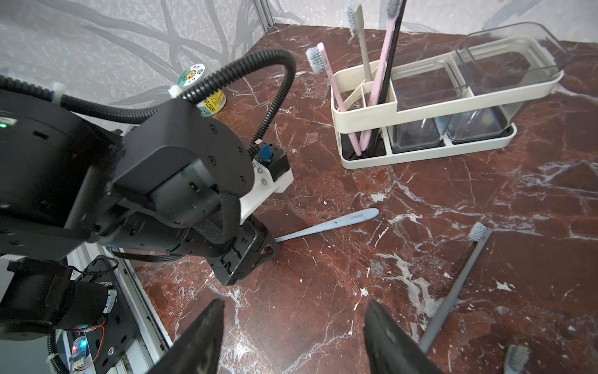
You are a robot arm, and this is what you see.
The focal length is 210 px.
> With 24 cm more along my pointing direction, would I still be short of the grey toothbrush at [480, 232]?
no
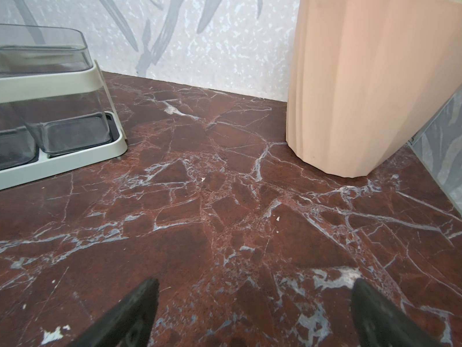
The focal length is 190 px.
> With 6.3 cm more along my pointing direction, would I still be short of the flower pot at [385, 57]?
yes
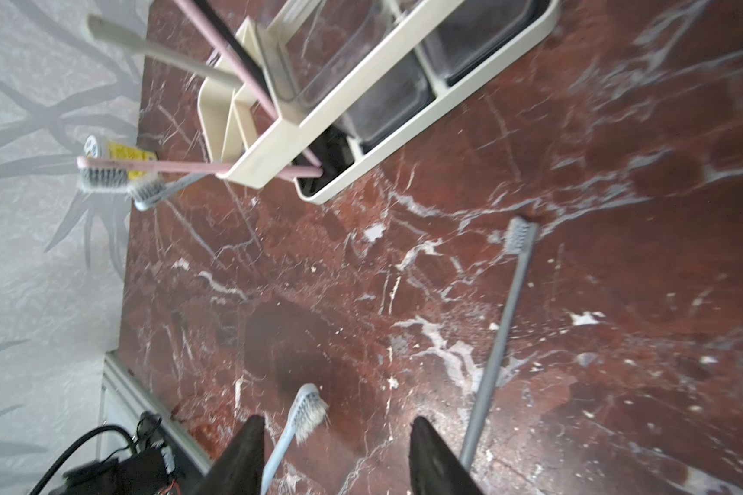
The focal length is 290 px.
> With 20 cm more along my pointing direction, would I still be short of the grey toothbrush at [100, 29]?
no
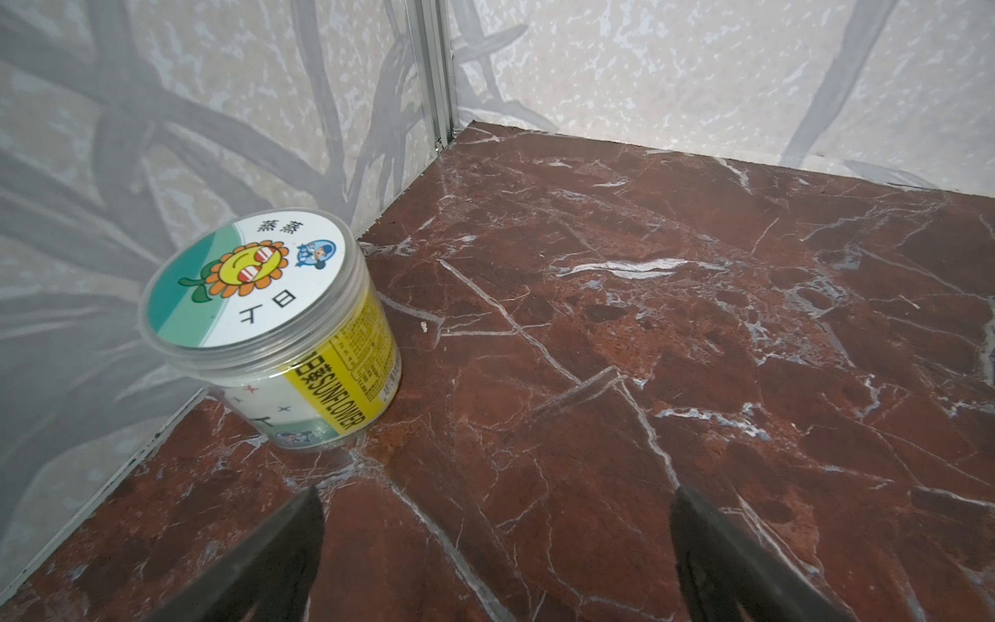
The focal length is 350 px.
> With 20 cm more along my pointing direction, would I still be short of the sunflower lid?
no
